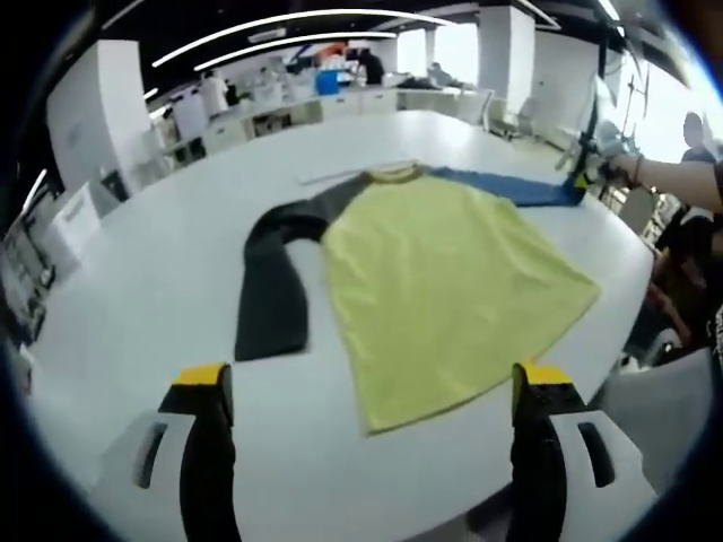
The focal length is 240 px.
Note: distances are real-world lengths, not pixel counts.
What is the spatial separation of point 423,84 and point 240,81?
5.017m

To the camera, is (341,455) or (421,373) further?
(421,373)

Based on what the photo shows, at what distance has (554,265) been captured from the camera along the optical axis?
27.8cm

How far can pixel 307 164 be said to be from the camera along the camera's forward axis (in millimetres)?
547

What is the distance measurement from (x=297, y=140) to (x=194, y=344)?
0.720 meters

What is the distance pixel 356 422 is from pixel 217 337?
0.607ft

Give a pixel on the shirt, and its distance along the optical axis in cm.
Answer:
(441, 283), 27.2 cm

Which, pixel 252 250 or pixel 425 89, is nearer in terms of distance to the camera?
pixel 252 250

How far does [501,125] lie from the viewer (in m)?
2.554

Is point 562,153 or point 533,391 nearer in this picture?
point 533,391

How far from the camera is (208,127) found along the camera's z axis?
1602mm

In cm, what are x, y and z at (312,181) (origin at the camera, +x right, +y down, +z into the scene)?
(-12.1, -17.8, 47.5)

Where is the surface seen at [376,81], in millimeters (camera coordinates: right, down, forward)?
(126, -3334, 3421)

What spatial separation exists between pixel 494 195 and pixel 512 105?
4.197 m

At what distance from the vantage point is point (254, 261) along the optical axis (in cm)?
30.6

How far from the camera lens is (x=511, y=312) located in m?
0.238

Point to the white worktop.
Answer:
[136,283]

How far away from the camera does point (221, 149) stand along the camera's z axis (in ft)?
5.633

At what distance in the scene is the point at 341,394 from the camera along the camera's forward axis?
19.3 centimetres
